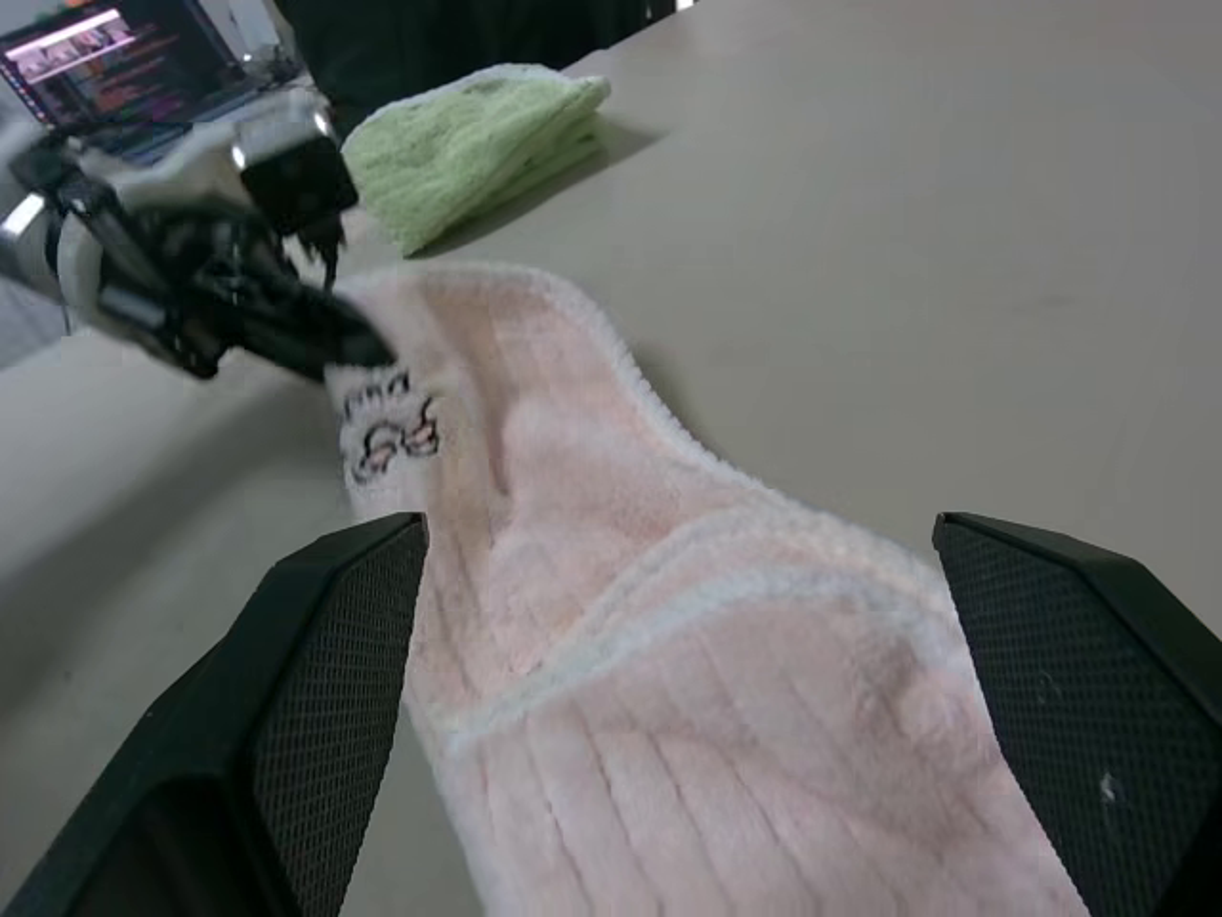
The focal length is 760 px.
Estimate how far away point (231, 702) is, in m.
0.060
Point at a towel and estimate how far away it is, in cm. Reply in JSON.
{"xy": [694, 696], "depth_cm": 15.7}
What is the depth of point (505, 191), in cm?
45.5
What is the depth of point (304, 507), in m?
0.283
